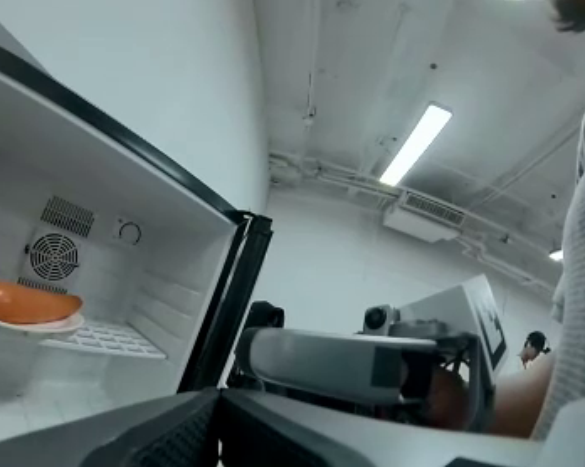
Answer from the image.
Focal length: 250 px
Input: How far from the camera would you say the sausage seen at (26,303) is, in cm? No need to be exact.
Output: 17 centimeters
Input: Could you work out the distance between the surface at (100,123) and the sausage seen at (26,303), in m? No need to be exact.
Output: 0.22 meters
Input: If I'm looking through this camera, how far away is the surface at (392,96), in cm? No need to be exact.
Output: 232 centimeters
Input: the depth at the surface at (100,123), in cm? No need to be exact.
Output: 20 centimeters
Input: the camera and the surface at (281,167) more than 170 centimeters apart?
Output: yes
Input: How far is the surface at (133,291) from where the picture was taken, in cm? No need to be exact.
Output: 42 centimeters
